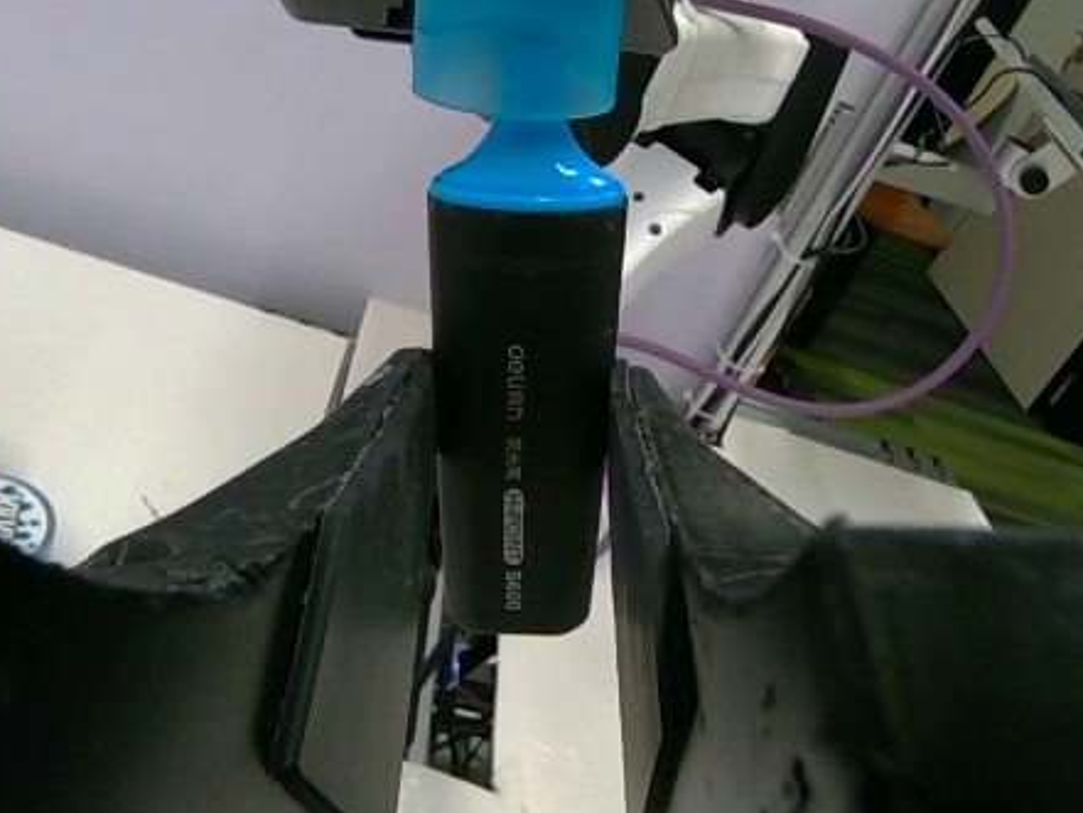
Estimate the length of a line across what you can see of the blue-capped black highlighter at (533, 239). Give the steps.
Physical size ≈ 2.6 cm
Opposite edges: (430, 237), (621, 242)
Size in the image = √((621 - 430)² + (242 - 237)²) = 191 px
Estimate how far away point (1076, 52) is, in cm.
344.4
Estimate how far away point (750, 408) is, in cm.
90.3
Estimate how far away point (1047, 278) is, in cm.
335.2
